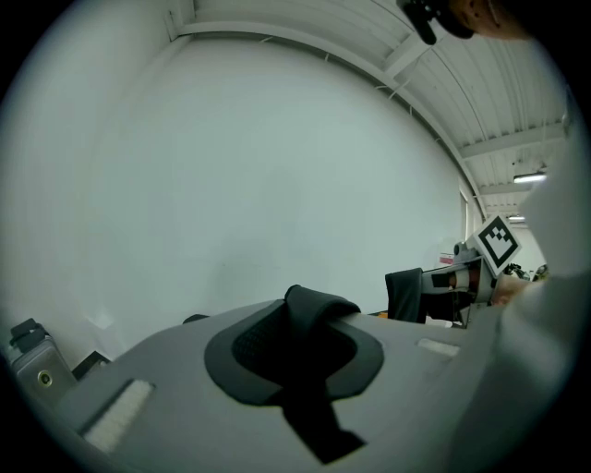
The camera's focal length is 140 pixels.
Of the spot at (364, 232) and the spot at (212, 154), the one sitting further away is the spot at (364, 232).
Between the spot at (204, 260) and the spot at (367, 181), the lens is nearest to the spot at (204, 260).
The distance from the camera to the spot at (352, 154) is 80.2 cm.
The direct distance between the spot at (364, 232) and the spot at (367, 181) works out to 34.2 cm.
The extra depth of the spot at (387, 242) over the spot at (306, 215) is 17.3 cm.
